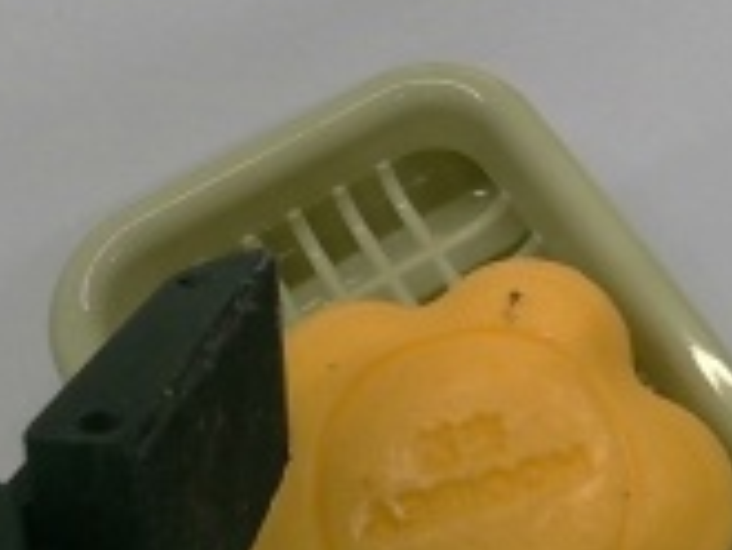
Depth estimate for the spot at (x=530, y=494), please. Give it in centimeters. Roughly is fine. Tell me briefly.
The depth is 11 cm.
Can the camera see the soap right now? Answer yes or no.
Yes
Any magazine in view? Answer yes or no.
No
